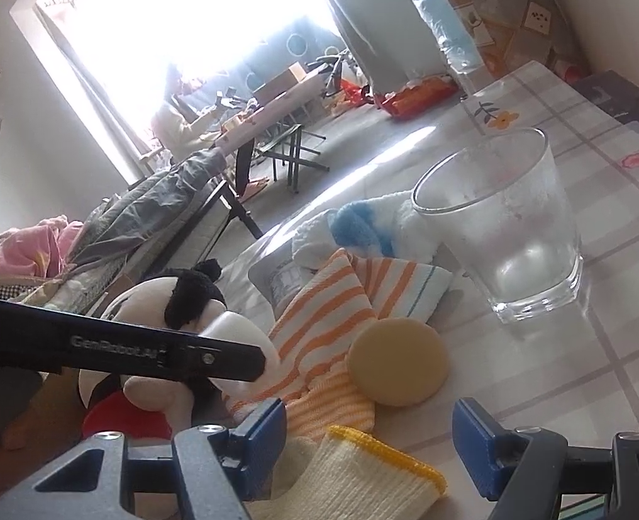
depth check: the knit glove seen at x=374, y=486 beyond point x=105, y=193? No
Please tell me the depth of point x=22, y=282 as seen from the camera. I'd say 107.6 cm.
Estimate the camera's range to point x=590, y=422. Approximately 14.9 cm.
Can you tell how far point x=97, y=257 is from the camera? 105.2 cm or so.
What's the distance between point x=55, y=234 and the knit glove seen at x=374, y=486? Roughly 139.0 cm in a straight line.
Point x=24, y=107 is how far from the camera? About 297.9 cm.
